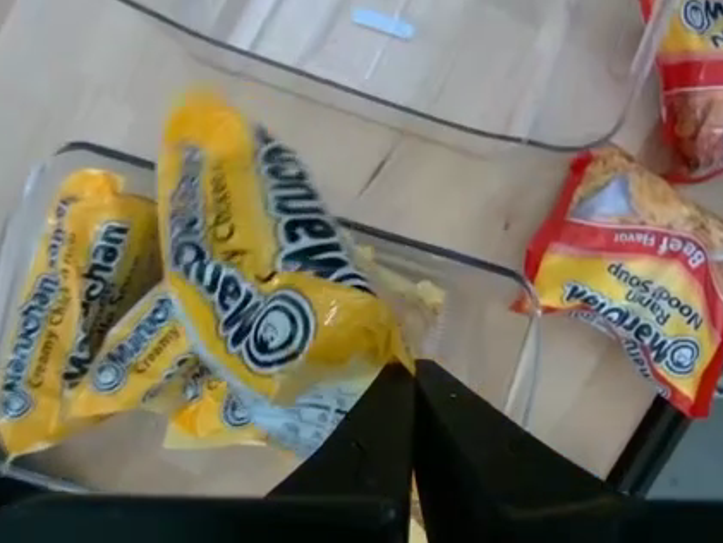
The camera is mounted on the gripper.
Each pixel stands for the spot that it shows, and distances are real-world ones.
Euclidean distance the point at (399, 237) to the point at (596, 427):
18.1 centimetres.
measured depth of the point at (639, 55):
35.2 centimetres.
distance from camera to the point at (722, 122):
32.3 centimetres.
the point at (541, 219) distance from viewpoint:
35.5 centimetres.
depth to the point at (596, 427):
36.5 centimetres.
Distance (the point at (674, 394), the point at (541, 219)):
12.8 centimetres.
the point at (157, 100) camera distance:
33.9 centimetres.
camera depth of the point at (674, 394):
31.6 centimetres.
